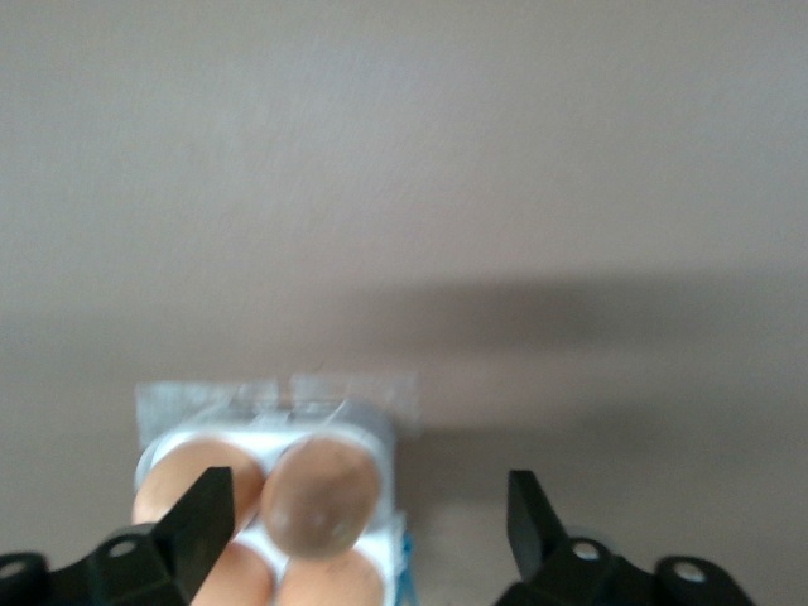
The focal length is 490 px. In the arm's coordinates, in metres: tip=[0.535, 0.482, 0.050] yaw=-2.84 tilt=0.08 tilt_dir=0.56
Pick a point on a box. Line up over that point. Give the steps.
Box: pixel (379, 436)
Where the gripper would land: (382, 453)
Offset right in the image ~ -0.004 m
Offset up in the image ~ 0.002 m
Image right, in the arm's axes = (cos(yaw), sin(yaw)) = (cos(-2.84), sin(-2.84)) = (-0.955, -0.297)
Image up, in the arm's axes = (-sin(yaw), cos(yaw)) = (0.297, -0.955)
Move = offset right * image right + offset up * image up = -0.004 * (-0.955, -0.297) + 0.002 * (0.297, -0.955) = (0.004, -0.001) m
Goal = tip + move = (0.535, 0.482) + (0.004, -0.001) = (0.539, 0.481) m
Length of the move = sqrt(0.004**2 + (-0.001)**2) = 0.004 m
Already lined up (within 0.02 m)? 0.004 < 0.02, so yes
